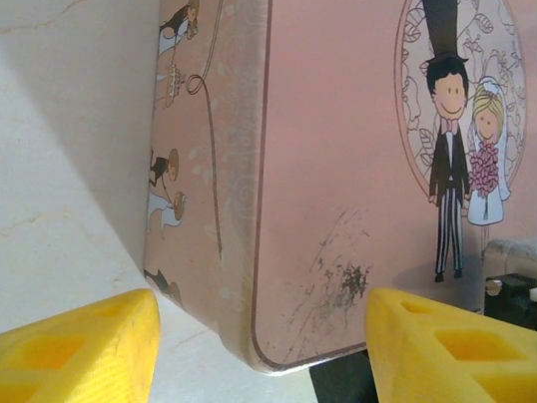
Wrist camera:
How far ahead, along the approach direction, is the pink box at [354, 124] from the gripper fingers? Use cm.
5.6cm ahead.

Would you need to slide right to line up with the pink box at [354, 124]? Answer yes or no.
yes

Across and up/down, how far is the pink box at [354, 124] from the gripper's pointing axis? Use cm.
It's 3.1cm right and 2.5cm up.

